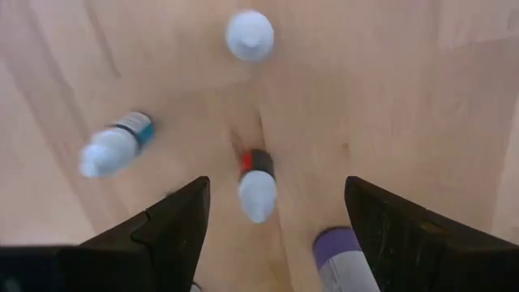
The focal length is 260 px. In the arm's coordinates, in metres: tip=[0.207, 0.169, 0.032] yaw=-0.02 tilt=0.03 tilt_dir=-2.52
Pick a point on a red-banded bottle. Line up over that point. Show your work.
Red-banded bottle: pixel (255, 186)
Where the gripper would land: (279, 151)
Error right in the picture ≈ -0.012 m
Error up in the picture ≈ -0.002 m
Picture right, in the arm's axes = (cos(yaw), sin(yaw)) = (cos(-0.02), sin(-0.02)) = (1.000, -0.020)
Picture up, in the arm's axes = (-sin(yaw), cos(yaw)) = (0.020, 1.000)
Move = error right · picture right + error up · picture up = -0.012 · (1.000, -0.020) + (-0.002) · (0.020, 1.000) = (-0.012, -0.002) m
Target = tip + move = (0.207, 0.169) + (-0.012, -0.002) = (0.195, 0.167) m
Distance to move = √((-0.012)² + (-0.002)²) = 0.012 m
Lined up before the move (within 0.02 m)? 0.012 < 0.02, so yes
